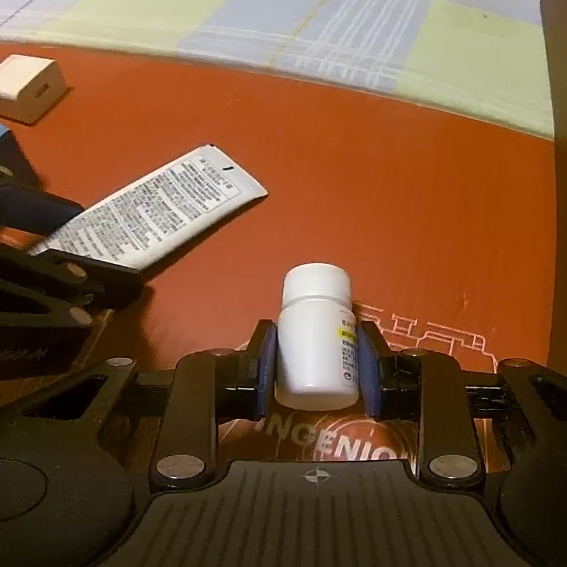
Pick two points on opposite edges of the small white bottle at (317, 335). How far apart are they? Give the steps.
Actual span ≈ 4.4 cm
Edge pixels: (317, 263), (317, 411)
Apparent span = 411 − 263 = 148 px
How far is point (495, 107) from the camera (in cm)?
25.1
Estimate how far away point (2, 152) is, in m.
0.194
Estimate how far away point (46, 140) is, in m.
0.243
